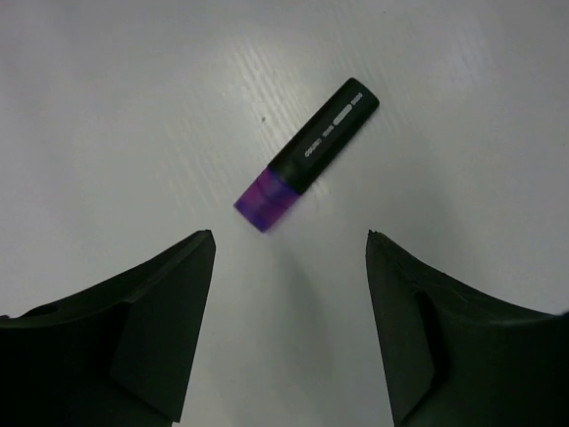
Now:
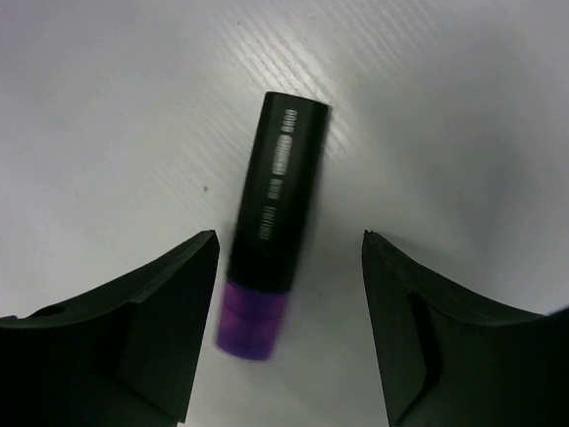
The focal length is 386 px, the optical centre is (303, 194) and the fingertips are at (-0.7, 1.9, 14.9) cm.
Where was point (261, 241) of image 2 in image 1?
[304, 156]
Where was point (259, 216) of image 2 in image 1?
[310, 142]
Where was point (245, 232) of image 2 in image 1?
[295, 146]
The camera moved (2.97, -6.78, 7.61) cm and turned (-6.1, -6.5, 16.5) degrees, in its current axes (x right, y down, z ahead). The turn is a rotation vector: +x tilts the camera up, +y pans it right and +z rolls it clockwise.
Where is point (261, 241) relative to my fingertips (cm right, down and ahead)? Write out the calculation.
Same point in image 1: (304, 156)
Lens distortion: small
Corrected for the turn = (304, 156) rotated by (6.1, 6.5, -16.5) degrees = (331, 109)
Disparity in y = 109 - 241 = -132 px
Pixels from centre = 109 - 194 = -85 px
Depth = (focal length · move down - pixels from centre · move ahead) / disparity = (386 · (-6.78) - (-85) · 7.61) / (-132) = (-2617.08 - (-646.85)) / (-132) = -1970.23 / (-132) = 14.9 cm
Right of the camera = (x - centre x) · depth / focal length = (261 - 303) · 14.9 / 386 = -1.6 cm
Down from the camera = (y - centre y) · depth / focal length = (241 - 194) · 14.9 / 386 = 1.8 cm
Offset = (right, down, depth) - fingertips = (-1.6, 1.8, 14.9) - (-0.7, 1.9, 14.9) = (-0.9, -0.1, 0.0) cm
If I closed now, would that point be between the fingertips? yes
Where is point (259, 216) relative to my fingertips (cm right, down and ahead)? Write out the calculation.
Same point in image 1: (310, 142)
Lens distortion: small
Corrected for the turn = (310, 142) rotated by (6.1, 6.5, -16.5) degrees = (333, 93)
Disparity in y = 93 - 216 = -123 px
Pixels from centre = 93 - 194 = -101 px
Depth = (focal length · move down - pixels from centre · move ahead) / disparity = (386 · (-6.78) - (-101) · 7.61) / (-123) = (-2617.08 - (-768.61)) / (-123) = -1848.47 / (-123) = 15.0 cm
Right of the camera = (x - centre x) · depth / focal length = (259 - 303) · 15.0 / 386 = -1.7 cm
Down from the camera = (y - centre y) · depth / focal length = (216 - 194) · 15.0 / 386 = 0.9 cm
Offset = (right, down, depth) - fingertips = (-1.7, 0.9, 15.0) - (-0.7, 1.9, 14.9) = (-1.0, -1.0, 0.1) cm
If I closed now, would that point be between the fingertips? maybe
